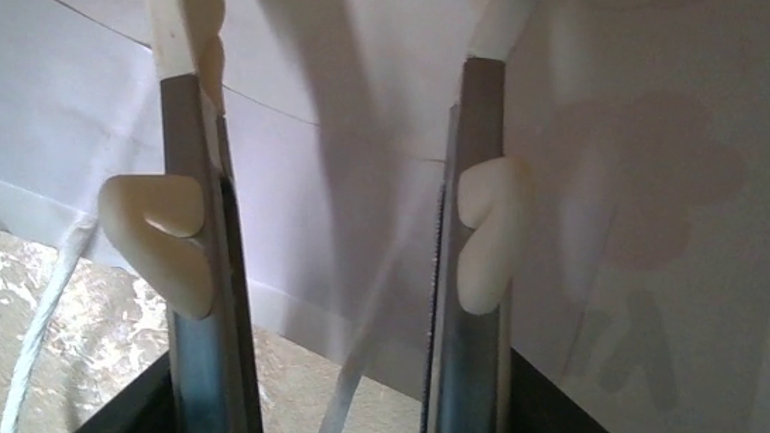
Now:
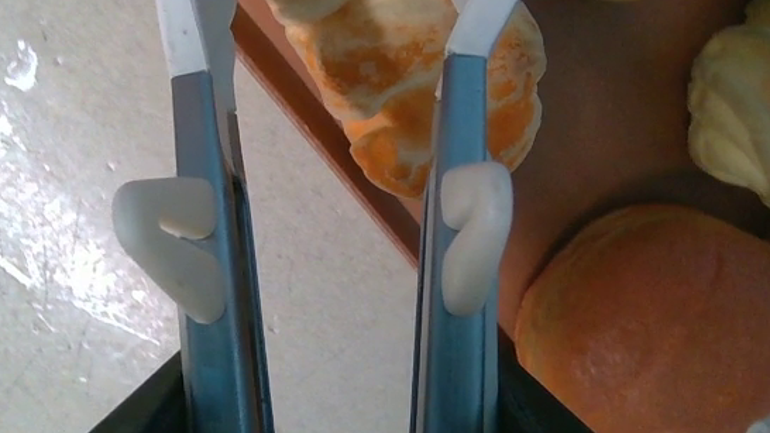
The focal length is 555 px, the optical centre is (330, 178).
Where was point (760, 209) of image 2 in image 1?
out of view
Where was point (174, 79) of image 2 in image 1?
moved
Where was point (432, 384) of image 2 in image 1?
on the gripper
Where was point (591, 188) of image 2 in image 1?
out of view
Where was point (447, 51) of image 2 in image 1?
moved
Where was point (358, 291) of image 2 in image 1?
out of view
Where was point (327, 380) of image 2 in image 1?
out of view
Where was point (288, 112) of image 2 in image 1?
out of view
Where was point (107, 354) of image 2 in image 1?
out of view
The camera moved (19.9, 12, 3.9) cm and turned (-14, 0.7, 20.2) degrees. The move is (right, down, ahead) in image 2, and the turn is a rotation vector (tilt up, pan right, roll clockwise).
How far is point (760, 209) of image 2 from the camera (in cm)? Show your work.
In image 1: out of view, so can't triangulate
Depth by eye ≈ 20.8 cm
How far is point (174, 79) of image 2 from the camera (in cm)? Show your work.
In image 1: it moved, so can't triangulate
Depth by eye ≈ 8.9 cm
